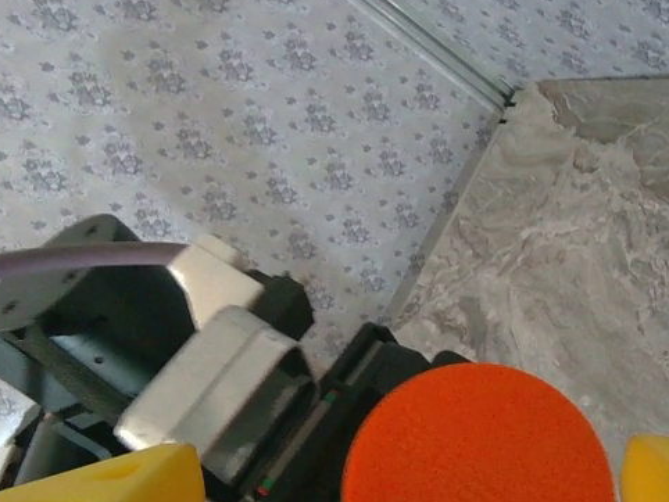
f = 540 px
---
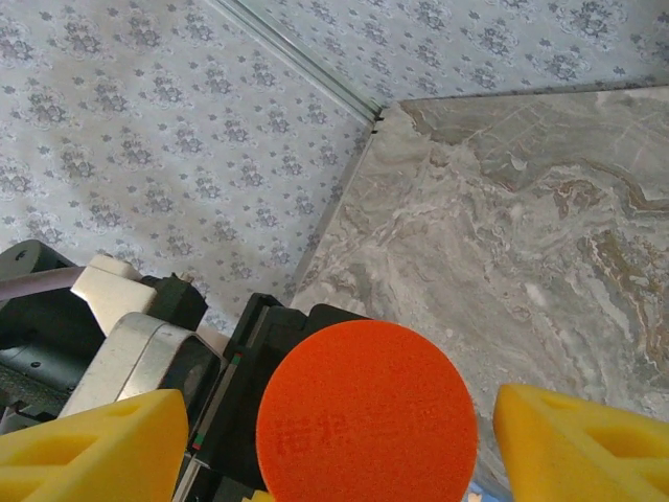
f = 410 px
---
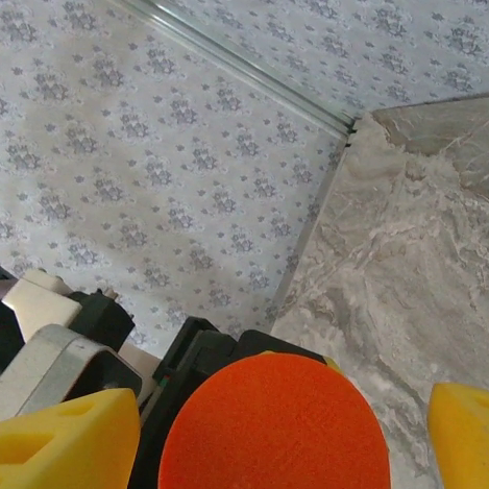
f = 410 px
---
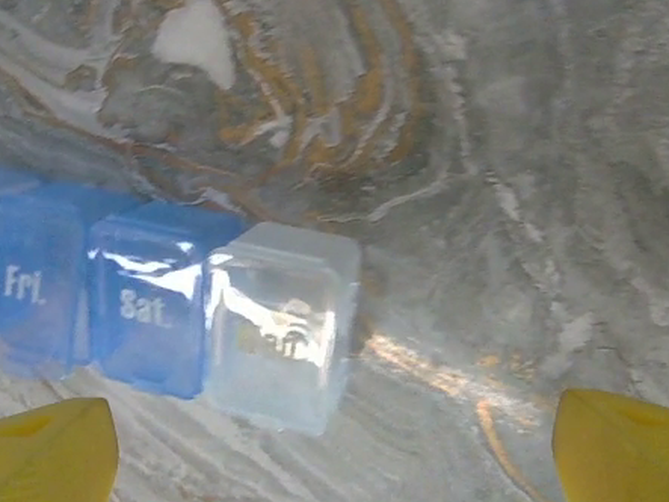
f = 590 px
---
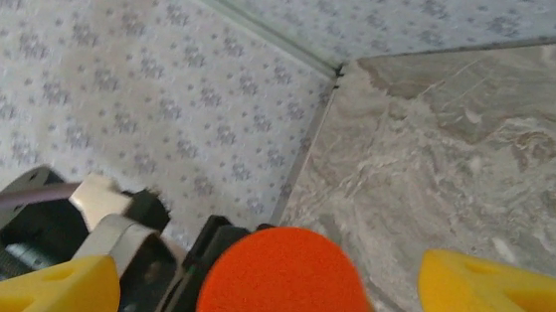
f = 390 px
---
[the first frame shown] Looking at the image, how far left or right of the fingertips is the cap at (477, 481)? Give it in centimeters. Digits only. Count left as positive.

-1.2

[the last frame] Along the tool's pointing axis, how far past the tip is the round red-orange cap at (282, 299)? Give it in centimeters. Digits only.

0.8

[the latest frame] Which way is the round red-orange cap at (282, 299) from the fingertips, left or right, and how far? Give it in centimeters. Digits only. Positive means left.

-0.4

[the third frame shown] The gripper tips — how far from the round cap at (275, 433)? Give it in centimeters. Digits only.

0.8

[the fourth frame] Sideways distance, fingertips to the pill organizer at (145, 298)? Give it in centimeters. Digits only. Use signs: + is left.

+4.0

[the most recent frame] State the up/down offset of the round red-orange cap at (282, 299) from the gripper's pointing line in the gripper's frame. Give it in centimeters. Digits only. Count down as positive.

+1.9

